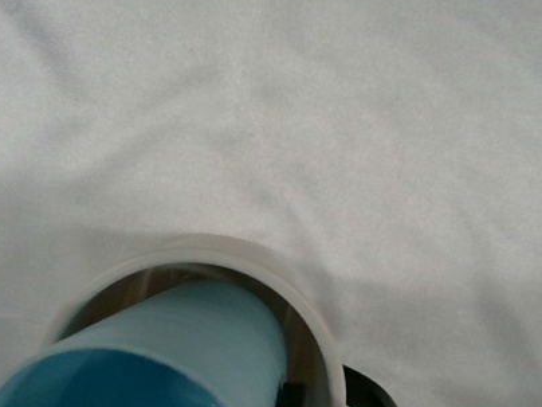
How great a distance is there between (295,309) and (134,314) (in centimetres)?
9.4

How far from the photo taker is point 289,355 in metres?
0.206

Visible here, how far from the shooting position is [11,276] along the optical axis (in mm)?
238

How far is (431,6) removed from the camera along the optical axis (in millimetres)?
237

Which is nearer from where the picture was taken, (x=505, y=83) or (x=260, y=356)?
(x=260, y=356)

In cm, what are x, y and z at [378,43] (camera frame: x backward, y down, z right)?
(-23.8, -7.3, 5.0)

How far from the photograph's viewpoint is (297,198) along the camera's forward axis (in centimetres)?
23.9

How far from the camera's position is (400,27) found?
9.35 inches

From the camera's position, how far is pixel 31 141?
236 mm

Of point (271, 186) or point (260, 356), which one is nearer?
point (260, 356)

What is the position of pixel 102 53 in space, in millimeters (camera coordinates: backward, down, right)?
(-236, -65, -73)

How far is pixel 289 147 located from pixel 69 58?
0.103 metres

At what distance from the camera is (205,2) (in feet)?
0.774

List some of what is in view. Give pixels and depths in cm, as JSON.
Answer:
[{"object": "blue cup", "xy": [133, 394], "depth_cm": 18.9}, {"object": "white mug", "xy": [213, 257], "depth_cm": 21.9}]

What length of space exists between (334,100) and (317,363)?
11.6 centimetres

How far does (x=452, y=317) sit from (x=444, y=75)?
0.114m

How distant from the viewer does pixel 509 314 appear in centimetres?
24.3

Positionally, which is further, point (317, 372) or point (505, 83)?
point (505, 83)
